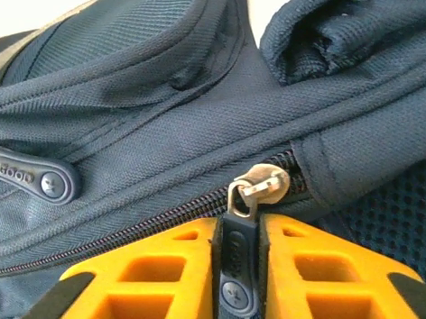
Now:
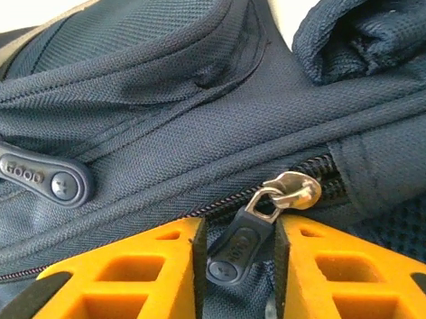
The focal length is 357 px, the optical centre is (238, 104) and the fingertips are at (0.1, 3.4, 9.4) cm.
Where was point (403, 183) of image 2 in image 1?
[359, 175]
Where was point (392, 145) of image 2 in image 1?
[347, 140]
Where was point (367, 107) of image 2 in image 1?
[325, 106]
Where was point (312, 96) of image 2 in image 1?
[275, 97]
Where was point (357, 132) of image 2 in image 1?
[317, 130]
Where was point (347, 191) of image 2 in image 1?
[308, 186]
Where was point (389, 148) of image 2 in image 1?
[345, 142]
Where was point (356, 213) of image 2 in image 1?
[320, 206]
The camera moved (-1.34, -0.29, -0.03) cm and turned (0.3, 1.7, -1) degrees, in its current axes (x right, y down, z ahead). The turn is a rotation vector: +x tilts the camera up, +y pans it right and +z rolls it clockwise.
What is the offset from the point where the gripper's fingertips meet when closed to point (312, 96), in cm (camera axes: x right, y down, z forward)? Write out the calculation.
Match in image 1: (275, 97)
Lens distortion: small
Without the rotation = (275, 97) rotated by (-0.3, -1.7, 1) degrees = (264, 99)
Disparity in x = 264 - 312 = -48 px
Pixels from centre = 264 - 238 = 26 px
Depth = (focal length · move right - pixels from centre · move ahead) / disparity = (357 · (-1.34) - 26 · (-0.03)) / (-48) = (-478.38 - (-0.78)) / (-48) = -477.6 / (-48) = 10.0 cm
Right of the camera = (x - centre x) · depth / focal length = (312 - 238) · 10.0 / 357 = 2.1 cm
Down from the camera = (y - centre y) · depth / focal length = (96 - 104) · 10.0 / 357 = -0.2 cm
Offset = (right, down, depth) - fingertips = (2.1, -0.2, 10.0) - (0.1, 3.4, 9.4) = (2.0, -3.6, 0.6) cm
Between the fingers? no
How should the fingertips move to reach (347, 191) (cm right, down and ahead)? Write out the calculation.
Match in image 1: (308, 186)
Lens distortion: small
Without the rotation = (308, 186) rotated by (-0.3, -1.7, 1) degrees = (296, 189)
Disparity in x = 296 - 347 = -51 px
Pixels from centre = 296 - 238 = 58 px
Depth = (focal length · move right - pixels from centre · move ahead) / disparity = (357 · (-1.34) - 58 · (-0.03)) / (-51) = (-478.38 - (-1.74)) / (-51) = -476.64 / (-51) = 9.3 cm
Right of the camera = (x - centre x) · depth / focal length = (347 - 238) · 9.3 / 357 = 2.8 cm
Down from the camera = (y - centre y) · depth / focal length = (191 - 104) · 9.3 / 357 = 2.3 cm
Offset = (right, down, depth) - fingertips = (2.8, 2.3, 9.3) - (0.1, 3.4, 9.4) = (2.7, -1.1, -0.1) cm
Between the fingers? maybe
